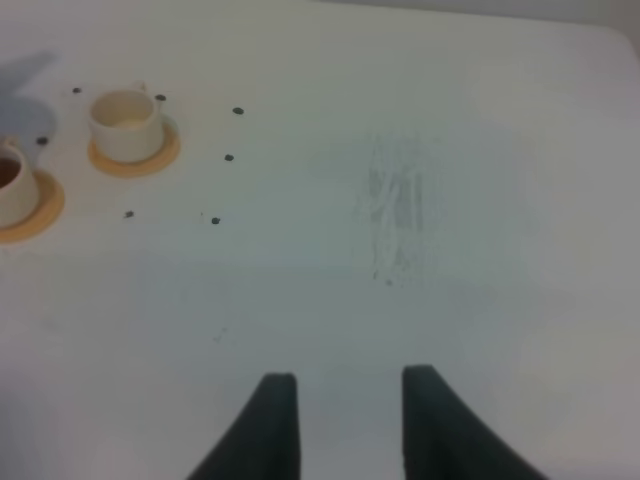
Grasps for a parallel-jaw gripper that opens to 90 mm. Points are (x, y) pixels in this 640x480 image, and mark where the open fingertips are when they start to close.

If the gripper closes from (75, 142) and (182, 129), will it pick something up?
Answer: Yes

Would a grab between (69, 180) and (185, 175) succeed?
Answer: No

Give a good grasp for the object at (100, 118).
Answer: [[80, 147], [178, 129]]

